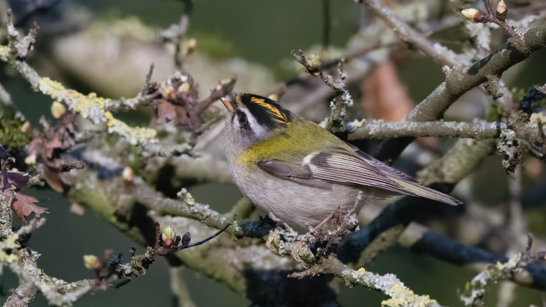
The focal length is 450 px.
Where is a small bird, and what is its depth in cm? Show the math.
Position in the image: (303, 165)
Edge pixels: (223, 136), (457, 203)
Span in pixels = √((457 − 223)² + (203 − 136)²) = 243 px
True span ≈ 8.4 cm
Depth = focal length × true span / span in pixels = 450 × 8.4 / 243 = 15.6 cm
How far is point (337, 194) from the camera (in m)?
0.152
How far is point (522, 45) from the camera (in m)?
0.111
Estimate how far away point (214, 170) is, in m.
0.214
